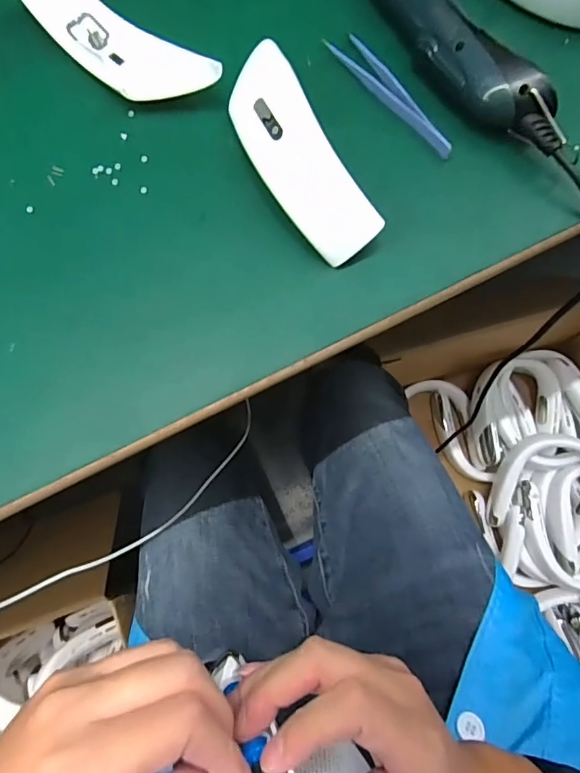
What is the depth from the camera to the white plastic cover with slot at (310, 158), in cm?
30.6
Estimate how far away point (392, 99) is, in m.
0.33
